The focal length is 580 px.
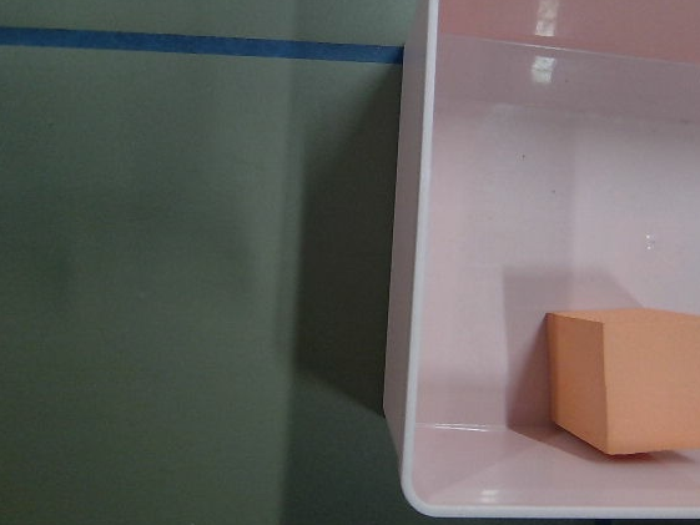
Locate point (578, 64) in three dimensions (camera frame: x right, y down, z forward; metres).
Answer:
(0.134, -0.117, 0.338)

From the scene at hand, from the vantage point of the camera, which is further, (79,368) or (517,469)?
(79,368)

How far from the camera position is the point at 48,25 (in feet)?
1.02

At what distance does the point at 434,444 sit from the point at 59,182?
0.24 metres

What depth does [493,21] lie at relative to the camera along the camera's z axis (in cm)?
31.6

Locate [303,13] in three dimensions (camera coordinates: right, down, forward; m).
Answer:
(-0.026, -0.140, 0.324)

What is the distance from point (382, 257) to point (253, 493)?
0.14 metres

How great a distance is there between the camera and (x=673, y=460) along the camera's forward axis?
293 millimetres

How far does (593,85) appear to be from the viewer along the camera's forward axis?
0.34m

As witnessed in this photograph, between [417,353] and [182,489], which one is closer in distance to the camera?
[417,353]

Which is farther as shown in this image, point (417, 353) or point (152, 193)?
point (152, 193)

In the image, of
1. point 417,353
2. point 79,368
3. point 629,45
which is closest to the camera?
point 417,353

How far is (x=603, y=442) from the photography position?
0.28 metres

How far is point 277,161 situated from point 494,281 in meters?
0.14

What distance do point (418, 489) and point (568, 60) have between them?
0.837 ft

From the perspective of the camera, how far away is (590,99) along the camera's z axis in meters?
0.34

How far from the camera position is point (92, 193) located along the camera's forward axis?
31.0 cm

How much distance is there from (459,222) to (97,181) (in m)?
0.20

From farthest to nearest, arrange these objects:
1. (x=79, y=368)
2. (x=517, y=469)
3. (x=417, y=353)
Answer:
(x=79, y=368), (x=517, y=469), (x=417, y=353)

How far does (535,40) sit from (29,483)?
367 mm

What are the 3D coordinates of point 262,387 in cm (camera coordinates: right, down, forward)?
(-4.7, 6.7, 31.5)

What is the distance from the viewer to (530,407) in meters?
0.33

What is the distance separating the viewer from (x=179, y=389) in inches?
12.25
